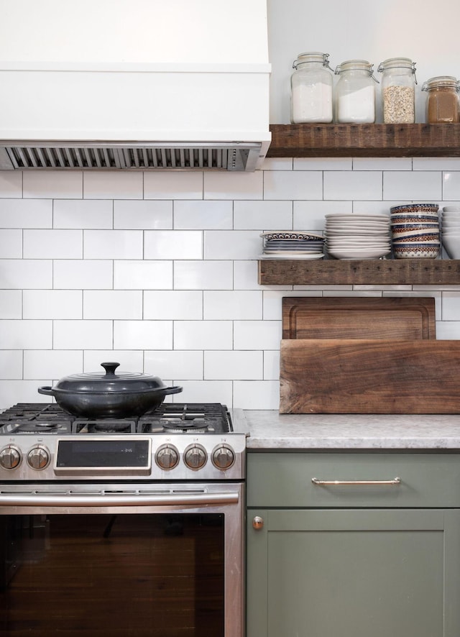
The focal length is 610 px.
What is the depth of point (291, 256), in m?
2.273
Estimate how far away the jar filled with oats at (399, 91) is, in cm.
230.7
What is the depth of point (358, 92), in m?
2.299
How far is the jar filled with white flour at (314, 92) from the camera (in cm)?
228.7
